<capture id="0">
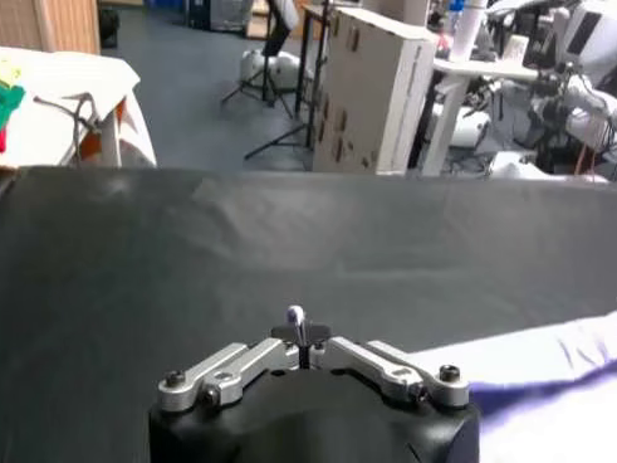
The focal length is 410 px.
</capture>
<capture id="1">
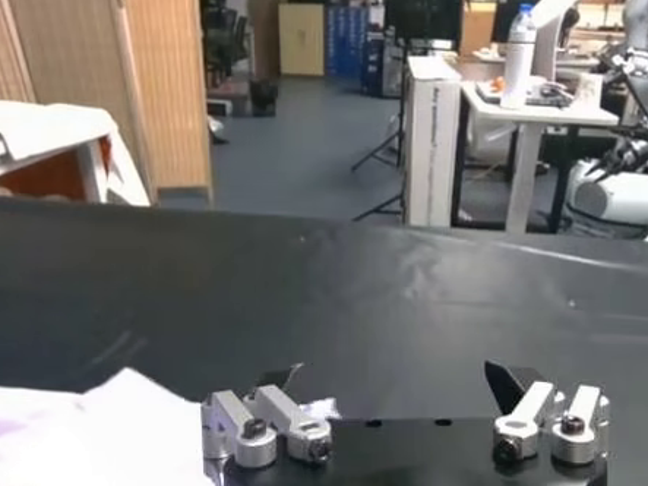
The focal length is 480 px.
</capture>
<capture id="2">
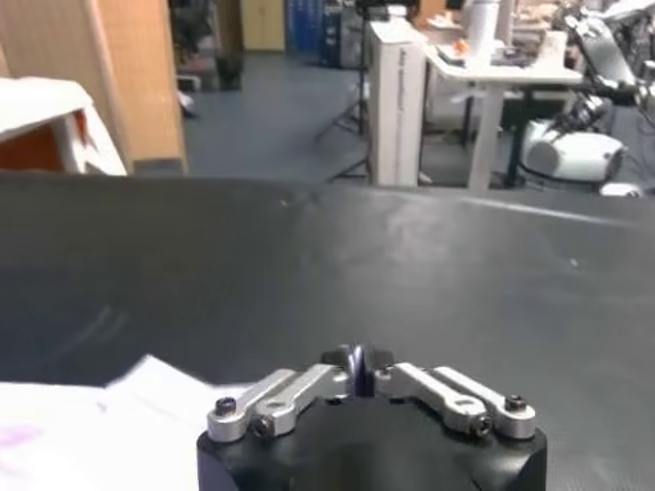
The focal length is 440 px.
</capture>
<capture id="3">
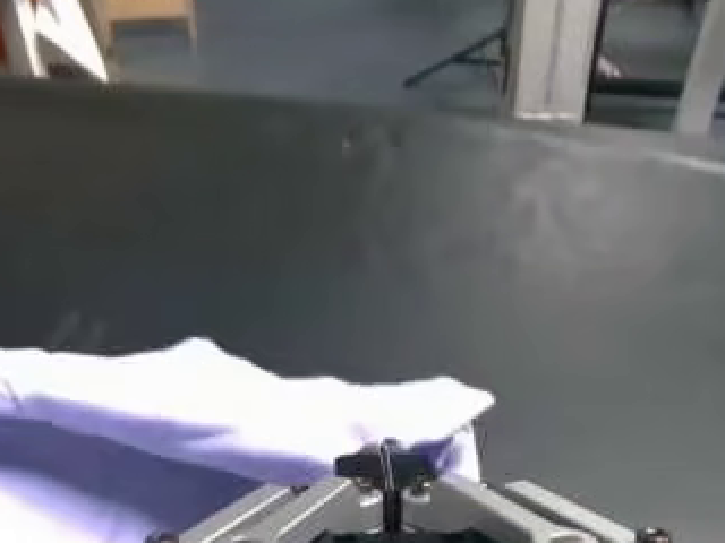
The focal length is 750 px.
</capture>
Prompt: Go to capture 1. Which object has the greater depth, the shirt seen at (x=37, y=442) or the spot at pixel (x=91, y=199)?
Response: The spot at pixel (x=91, y=199) lies farther out.

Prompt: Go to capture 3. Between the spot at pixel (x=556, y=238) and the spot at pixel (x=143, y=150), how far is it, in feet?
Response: ~0.9 feet

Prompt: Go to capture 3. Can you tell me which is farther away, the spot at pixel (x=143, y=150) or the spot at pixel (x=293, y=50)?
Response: The spot at pixel (x=293, y=50) is further away.

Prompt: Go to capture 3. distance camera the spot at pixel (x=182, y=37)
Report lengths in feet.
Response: It's about 9.0 feet away.

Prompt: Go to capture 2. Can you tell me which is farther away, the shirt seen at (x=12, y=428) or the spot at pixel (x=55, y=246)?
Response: the spot at pixel (x=55, y=246)

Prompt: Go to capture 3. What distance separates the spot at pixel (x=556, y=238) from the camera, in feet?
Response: It's roughly 1.4 feet from the lens.

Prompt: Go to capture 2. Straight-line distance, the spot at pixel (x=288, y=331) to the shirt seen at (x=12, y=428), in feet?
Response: That's roughly 0.5 feet.

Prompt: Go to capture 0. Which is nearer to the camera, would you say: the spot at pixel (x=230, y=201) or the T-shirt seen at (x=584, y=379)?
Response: The T-shirt seen at (x=584, y=379) is nearer.

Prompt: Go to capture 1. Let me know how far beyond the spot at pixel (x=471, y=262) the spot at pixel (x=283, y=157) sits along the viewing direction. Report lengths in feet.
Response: 10.4 feet, approximately.

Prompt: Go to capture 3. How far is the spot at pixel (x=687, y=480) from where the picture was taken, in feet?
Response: Maybe 1.0 feet.

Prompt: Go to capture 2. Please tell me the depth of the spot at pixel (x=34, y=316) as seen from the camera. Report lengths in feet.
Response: I'd estimate 1.0 feet.

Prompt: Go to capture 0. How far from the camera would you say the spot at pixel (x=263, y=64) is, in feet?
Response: Somewhere near 11.6 feet.

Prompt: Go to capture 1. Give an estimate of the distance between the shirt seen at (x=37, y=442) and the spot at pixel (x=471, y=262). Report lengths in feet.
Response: ~1.3 feet

